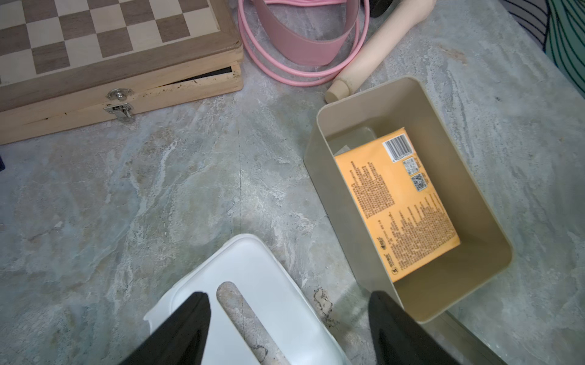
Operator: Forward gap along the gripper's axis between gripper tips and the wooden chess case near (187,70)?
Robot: Close to 201 millimetres.
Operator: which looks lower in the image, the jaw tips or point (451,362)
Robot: Point (451,362) is lower in the image.
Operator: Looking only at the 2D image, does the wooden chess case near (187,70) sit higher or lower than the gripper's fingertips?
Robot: In the 2D image, the wooden chess case near (187,70) appears higher than the gripper's fingertips.
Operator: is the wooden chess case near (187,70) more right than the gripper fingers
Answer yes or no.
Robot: no
